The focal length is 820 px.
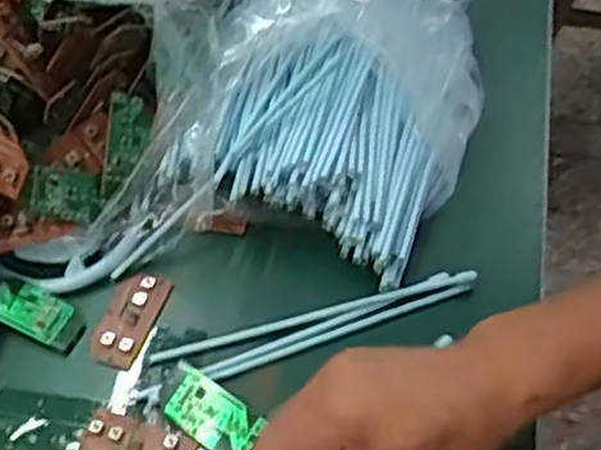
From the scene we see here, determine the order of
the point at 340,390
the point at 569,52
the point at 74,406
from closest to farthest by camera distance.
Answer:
1. the point at 340,390
2. the point at 74,406
3. the point at 569,52

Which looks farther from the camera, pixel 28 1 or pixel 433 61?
pixel 433 61

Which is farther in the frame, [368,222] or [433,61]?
[433,61]

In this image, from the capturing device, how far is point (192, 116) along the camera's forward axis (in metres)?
0.503

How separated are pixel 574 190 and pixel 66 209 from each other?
115.3 cm

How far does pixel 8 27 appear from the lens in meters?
0.468

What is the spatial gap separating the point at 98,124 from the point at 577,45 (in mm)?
1330

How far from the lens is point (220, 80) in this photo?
51.1 cm

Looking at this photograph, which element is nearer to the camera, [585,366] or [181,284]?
[585,366]

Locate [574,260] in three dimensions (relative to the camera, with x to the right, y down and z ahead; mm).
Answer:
(456, 60, 1381)

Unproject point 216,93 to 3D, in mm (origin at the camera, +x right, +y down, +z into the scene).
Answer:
(-52, -80, 507)

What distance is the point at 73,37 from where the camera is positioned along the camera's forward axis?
0.483 meters

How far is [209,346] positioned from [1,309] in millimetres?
124

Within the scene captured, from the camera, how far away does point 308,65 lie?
54.1cm

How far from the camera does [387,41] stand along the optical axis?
536 millimetres

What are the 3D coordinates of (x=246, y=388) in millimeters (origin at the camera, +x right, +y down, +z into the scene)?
(-30, 90, 452)

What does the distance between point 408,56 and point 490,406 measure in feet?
0.866

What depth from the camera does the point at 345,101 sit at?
525 mm

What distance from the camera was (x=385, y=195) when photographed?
19.46 inches

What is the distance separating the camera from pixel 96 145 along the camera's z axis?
19.79 inches

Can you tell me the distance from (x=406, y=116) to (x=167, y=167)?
154mm

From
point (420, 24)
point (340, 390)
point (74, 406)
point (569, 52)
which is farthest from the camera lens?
point (569, 52)
